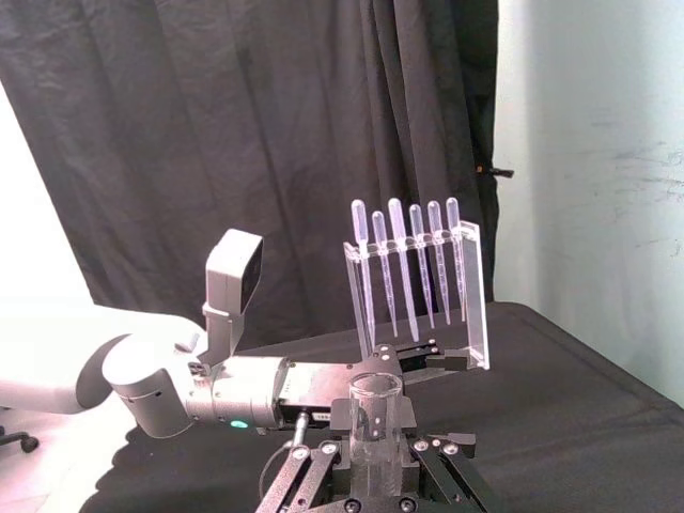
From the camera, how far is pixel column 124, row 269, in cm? 130.1 cm, roughly.
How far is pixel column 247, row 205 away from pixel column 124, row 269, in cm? I'd say 45.9 cm.
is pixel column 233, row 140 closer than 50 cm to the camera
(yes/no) No
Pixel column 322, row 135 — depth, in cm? That's 112.8 cm.
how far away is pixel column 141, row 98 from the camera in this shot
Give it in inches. I'd estimate 45.6 in.
